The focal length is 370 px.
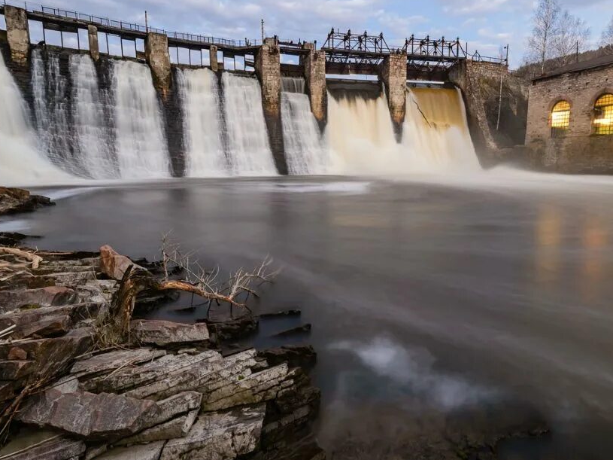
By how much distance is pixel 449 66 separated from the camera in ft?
90.9

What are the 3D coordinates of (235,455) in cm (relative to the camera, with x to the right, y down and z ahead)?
(-37, 122, 218)

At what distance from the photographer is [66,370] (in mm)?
2573

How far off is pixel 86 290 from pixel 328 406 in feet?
8.33

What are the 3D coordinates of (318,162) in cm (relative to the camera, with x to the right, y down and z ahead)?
(84, -420, 2276)

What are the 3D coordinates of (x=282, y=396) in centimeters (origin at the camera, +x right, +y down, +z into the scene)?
(-14, 109, 257)

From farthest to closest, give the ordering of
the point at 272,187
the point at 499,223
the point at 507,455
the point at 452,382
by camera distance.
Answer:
the point at 272,187 > the point at 499,223 > the point at 452,382 > the point at 507,455

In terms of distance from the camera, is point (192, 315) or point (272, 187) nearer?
point (192, 315)

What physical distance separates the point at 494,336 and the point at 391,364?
3.74 feet

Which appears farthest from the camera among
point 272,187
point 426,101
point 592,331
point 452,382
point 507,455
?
point 426,101

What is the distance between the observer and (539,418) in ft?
7.91

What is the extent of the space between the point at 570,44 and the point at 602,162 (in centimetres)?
1947

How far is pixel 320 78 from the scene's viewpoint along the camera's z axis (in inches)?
894

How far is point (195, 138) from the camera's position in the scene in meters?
20.6

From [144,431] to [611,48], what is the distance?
5159 centimetres

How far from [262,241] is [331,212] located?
3.32 metres

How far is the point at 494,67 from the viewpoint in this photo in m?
25.8

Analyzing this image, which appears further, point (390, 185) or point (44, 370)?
point (390, 185)

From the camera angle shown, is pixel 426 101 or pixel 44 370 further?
pixel 426 101

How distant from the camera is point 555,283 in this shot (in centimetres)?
458

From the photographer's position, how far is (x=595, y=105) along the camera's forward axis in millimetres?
19072

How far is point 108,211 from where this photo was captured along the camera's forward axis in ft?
33.2

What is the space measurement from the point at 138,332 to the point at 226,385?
1.06 metres
